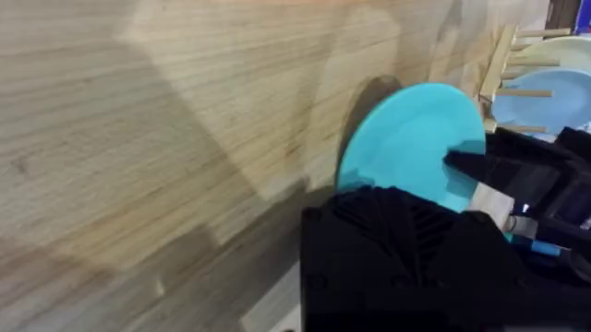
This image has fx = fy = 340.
Looking through the camera, the pale blue plate at (546, 101) is about 40.8 cm away.
The range offset of the light wooden dowel dish rack at (517, 68) beyond the surface at (428, 146) is 20.1 cm.
Relative to the camera, the surface at (479, 123) sits at a depth of 20.9 cm.
Measured from the camera, the closer of the surface at (38, 241) and the surface at (440, 160) is the surface at (38, 241).
The camera sees the surface at (391, 38) at a depth of 21.2 cm.
In this image, the depth of the surface at (37, 265) is roughly 8.7 cm.
Between the surface at (38, 241) and the light wooden dowel dish rack at (517, 68), the distance is 48.8 cm.
As far as I can tell, the surface at (271, 232) is 15.9 cm from the camera.
